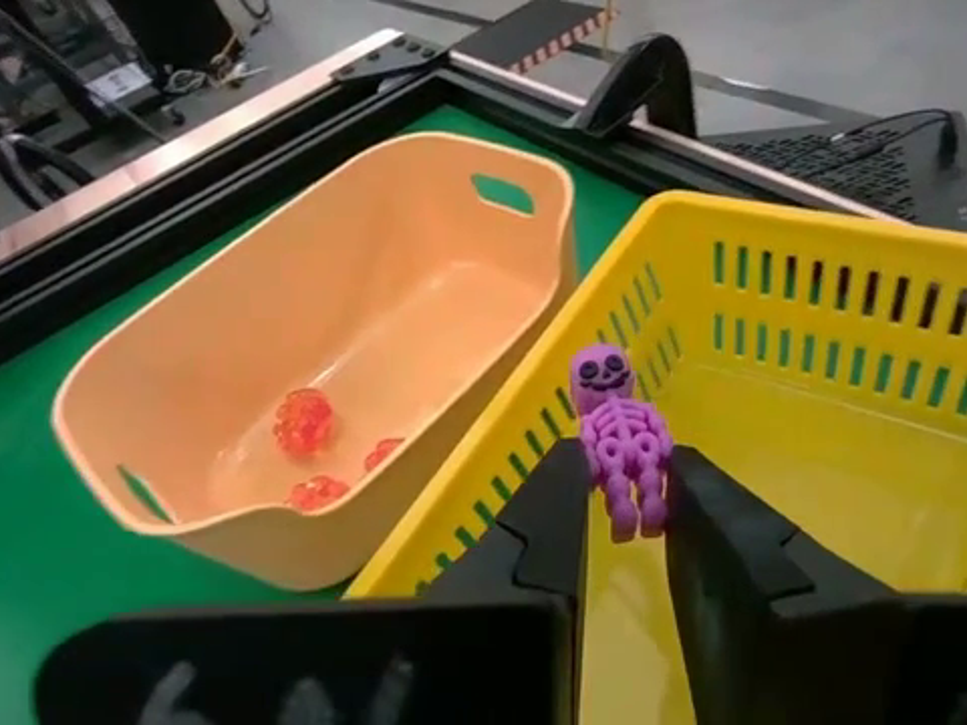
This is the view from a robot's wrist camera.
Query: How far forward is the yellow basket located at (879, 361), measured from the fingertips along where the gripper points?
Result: 0.073 metres
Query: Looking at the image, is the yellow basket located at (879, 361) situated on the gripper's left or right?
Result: right
